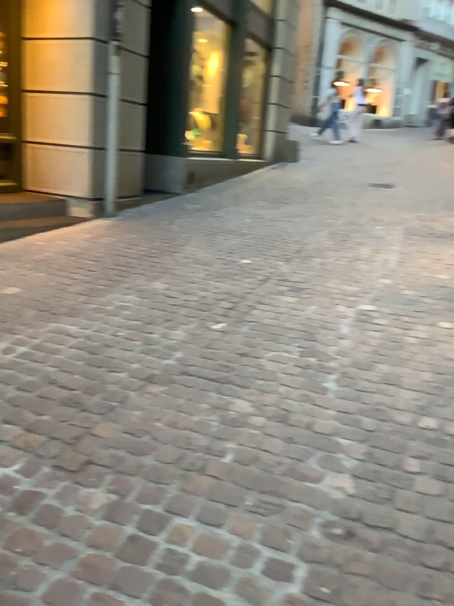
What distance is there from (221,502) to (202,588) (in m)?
0.33

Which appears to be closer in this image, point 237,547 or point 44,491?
point 237,547

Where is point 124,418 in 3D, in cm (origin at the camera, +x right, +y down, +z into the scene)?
(-39, 45, 218)

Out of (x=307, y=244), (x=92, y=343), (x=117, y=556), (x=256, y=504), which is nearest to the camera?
(x=117, y=556)

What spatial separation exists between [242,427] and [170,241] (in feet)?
9.18

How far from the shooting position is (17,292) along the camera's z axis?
3413 millimetres

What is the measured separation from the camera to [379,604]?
144cm

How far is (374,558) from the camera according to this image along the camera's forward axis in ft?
5.15

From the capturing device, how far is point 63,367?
8.34 feet

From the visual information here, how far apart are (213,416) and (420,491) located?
80cm

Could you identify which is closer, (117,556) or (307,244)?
(117,556)

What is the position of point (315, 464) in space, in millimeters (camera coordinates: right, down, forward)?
(304, 555, 1960)

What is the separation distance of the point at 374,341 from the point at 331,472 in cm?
122

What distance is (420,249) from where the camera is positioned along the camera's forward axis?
485cm

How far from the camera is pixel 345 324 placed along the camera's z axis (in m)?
3.20

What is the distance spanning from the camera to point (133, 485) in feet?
5.95

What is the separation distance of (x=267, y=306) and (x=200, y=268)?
0.83 meters

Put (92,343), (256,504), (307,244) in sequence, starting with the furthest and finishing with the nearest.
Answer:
(307,244) → (92,343) → (256,504)

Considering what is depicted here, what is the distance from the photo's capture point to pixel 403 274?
13.7ft

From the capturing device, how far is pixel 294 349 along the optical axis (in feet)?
9.42

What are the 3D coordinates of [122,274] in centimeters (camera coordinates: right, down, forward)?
(-72, -20, 386)

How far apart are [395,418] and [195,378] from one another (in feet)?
2.84

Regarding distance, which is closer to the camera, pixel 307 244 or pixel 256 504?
pixel 256 504
